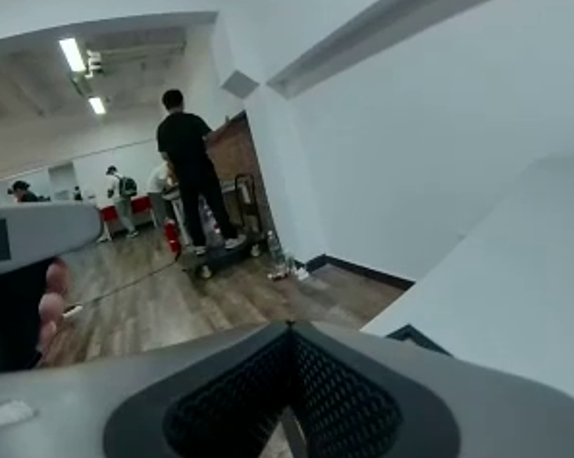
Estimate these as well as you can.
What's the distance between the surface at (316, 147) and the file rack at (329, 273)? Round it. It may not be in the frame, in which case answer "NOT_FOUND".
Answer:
NOT_FOUND
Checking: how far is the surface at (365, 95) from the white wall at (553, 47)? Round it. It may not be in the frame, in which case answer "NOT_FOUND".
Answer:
88 centimeters
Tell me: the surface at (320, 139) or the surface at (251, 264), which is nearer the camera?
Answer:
the surface at (320, 139)
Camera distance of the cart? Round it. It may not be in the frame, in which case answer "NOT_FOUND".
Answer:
277 centimeters
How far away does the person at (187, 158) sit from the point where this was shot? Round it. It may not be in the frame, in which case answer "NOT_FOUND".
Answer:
248 centimeters
